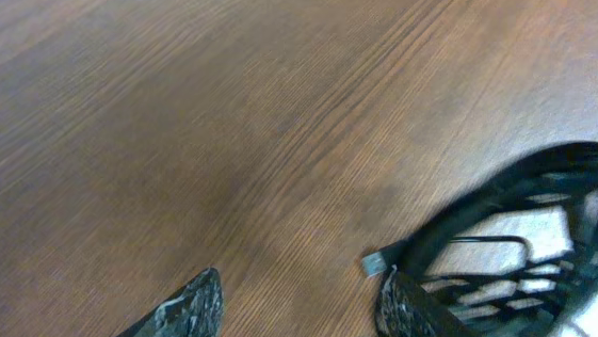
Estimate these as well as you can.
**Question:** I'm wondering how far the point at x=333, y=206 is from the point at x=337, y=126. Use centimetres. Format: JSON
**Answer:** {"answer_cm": 6.8}

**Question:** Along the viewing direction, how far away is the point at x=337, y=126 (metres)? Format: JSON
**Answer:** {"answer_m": 0.275}

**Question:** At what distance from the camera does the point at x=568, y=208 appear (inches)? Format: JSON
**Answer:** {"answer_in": 4.6}

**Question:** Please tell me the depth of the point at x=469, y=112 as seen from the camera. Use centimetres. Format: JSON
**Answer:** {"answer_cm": 28.5}

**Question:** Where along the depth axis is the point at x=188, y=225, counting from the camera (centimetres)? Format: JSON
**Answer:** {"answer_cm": 23.6}

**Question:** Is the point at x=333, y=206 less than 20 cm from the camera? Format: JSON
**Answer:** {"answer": false}

